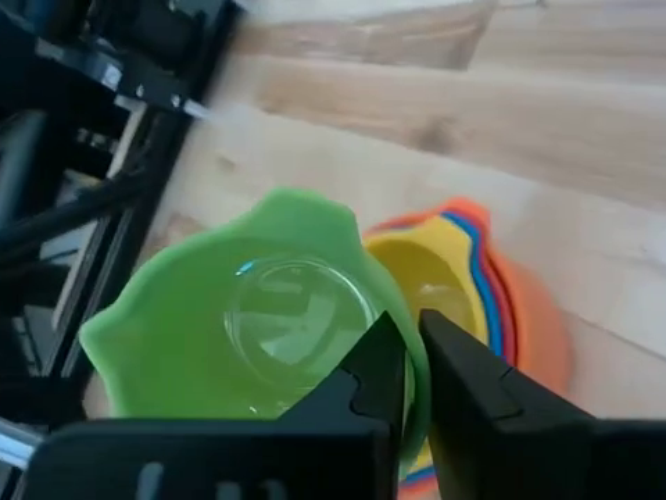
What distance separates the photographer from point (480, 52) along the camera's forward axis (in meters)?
0.21

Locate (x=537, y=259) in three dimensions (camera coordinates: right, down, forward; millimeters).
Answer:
(80, 3, 169)

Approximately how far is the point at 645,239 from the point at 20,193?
766 mm

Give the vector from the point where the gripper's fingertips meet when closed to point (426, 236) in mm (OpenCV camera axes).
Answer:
(10, -24, 31)

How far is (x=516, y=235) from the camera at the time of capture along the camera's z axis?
0.584ft

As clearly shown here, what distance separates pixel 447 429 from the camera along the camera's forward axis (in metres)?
0.08

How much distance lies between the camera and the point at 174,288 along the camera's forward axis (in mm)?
117

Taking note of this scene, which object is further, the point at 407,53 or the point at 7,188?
the point at 7,188

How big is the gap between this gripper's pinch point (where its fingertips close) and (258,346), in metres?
0.04

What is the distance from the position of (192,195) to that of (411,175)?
23.1 cm

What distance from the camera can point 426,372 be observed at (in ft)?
0.28

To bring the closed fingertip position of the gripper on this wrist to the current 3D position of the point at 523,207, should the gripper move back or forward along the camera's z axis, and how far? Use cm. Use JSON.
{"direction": "forward", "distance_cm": 7.1}

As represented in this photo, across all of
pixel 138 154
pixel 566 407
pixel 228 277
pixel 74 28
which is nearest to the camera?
pixel 566 407

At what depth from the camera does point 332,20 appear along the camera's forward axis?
1.016 ft

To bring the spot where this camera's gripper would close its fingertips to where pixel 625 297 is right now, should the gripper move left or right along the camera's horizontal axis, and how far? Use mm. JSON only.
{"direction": "right", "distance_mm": 79}

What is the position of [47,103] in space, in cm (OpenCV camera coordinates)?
(-42.1, -21.7, 70.2)

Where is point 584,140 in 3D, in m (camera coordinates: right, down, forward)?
(0.098, -0.042, 0.167)

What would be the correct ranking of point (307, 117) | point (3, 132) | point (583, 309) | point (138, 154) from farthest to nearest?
point (3, 132) → point (138, 154) → point (307, 117) → point (583, 309)

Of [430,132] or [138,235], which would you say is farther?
[138,235]

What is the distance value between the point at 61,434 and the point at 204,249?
81mm

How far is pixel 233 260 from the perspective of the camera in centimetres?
11.6

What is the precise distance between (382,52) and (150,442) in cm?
26.9

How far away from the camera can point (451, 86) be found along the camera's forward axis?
0.725ft

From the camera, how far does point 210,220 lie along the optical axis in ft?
1.19

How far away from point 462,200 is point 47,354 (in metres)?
0.47

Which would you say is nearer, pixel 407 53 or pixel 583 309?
pixel 583 309
